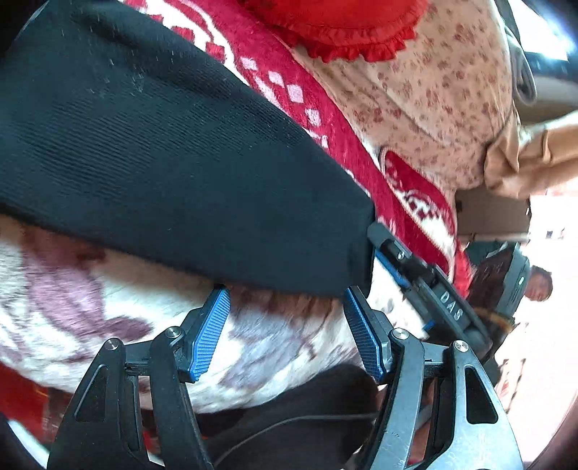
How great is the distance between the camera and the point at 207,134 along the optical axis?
0.103 metres

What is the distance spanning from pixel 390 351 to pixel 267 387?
0.137 meters

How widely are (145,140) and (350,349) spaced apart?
30.1cm

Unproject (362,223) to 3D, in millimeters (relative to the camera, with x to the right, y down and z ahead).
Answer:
(77, -14, 216)

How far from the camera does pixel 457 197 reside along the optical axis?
82.1 centimetres

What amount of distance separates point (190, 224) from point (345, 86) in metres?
0.438

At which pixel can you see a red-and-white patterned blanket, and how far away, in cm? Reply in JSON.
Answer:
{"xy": [271, 347], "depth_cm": 16.5}

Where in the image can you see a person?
(538, 286)

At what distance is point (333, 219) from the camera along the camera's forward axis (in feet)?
0.607

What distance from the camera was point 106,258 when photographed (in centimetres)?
8.6

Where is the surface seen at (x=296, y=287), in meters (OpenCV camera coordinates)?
(0.007, 0.035, 0.155)

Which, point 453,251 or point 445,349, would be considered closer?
point 445,349

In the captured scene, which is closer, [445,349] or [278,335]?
[445,349]

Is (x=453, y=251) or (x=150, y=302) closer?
(x=150, y=302)

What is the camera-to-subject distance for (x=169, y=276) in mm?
113

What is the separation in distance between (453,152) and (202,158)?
0.755 meters

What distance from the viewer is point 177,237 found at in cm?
9.5

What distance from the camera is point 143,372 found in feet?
0.197

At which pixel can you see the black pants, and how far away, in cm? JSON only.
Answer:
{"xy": [163, 174], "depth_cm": 8.8}

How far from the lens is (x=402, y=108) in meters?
0.401
